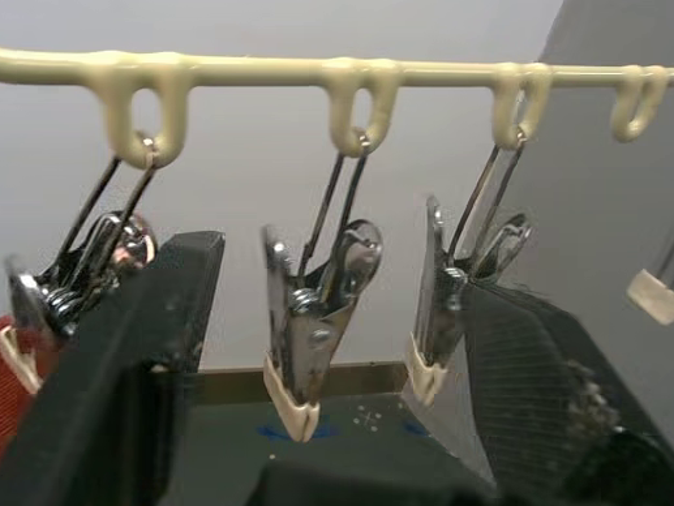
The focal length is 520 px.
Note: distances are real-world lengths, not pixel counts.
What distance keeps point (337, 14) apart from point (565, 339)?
68.4 cm

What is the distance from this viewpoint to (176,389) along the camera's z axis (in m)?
0.069

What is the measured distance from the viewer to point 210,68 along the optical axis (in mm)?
118

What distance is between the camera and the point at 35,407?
0.216ft

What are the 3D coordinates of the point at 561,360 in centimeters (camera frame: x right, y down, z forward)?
(3.2, 1.5, 7.5)

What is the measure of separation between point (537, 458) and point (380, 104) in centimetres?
9.9

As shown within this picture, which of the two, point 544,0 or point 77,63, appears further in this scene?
point 544,0

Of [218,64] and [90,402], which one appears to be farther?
[218,64]

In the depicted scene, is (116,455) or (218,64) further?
(218,64)

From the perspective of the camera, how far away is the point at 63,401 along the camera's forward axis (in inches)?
2.60

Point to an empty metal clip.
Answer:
(312, 339)

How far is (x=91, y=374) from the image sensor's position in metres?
0.067

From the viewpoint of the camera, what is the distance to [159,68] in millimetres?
110

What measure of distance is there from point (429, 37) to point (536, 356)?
0.747 metres

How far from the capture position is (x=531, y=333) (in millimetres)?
80

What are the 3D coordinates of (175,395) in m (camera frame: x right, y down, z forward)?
(-0.022, 0.019, 0.069)

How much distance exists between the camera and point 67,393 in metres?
0.067

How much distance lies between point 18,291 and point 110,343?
103 millimetres
